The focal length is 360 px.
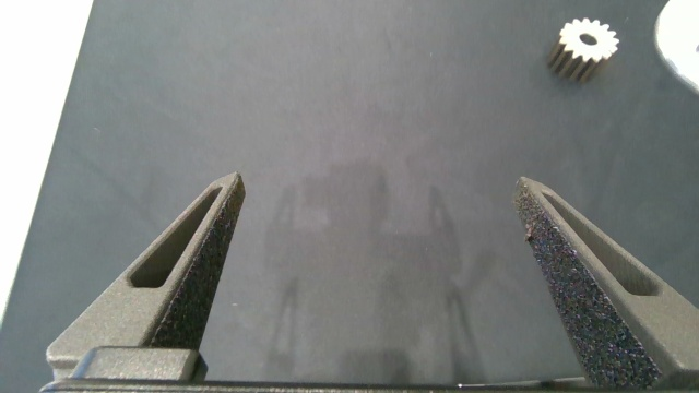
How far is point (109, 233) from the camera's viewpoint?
0.254 meters

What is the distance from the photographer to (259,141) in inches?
10.95

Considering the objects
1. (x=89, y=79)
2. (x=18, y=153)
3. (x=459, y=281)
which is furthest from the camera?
(x=89, y=79)

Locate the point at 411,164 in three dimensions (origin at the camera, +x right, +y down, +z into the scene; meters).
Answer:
(0.046, -0.024, 0.266)

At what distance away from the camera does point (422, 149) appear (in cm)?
27.0

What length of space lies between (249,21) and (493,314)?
0.318 meters

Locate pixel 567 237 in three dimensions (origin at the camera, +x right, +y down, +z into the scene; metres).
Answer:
(0.058, 0.011, 0.094)

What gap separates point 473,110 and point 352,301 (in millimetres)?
175

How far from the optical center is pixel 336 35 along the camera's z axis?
31.7cm

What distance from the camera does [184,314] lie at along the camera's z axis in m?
0.079

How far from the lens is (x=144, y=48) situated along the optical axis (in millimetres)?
319

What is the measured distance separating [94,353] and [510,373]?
0.220 metres

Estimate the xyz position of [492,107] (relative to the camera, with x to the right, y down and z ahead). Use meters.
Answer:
(0.114, -0.071, 0.281)

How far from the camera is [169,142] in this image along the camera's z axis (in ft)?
0.921

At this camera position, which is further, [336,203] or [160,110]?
[160,110]

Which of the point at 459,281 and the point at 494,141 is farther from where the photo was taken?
the point at 494,141

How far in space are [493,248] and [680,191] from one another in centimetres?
14.4

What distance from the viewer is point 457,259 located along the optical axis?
0.238m

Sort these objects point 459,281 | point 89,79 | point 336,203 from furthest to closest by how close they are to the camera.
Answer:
point 89,79
point 336,203
point 459,281

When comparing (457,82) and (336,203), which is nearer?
(336,203)

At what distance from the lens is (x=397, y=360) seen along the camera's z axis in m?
0.216

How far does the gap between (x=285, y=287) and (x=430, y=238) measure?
104 mm

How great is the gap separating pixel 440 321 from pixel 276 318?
10.4cm
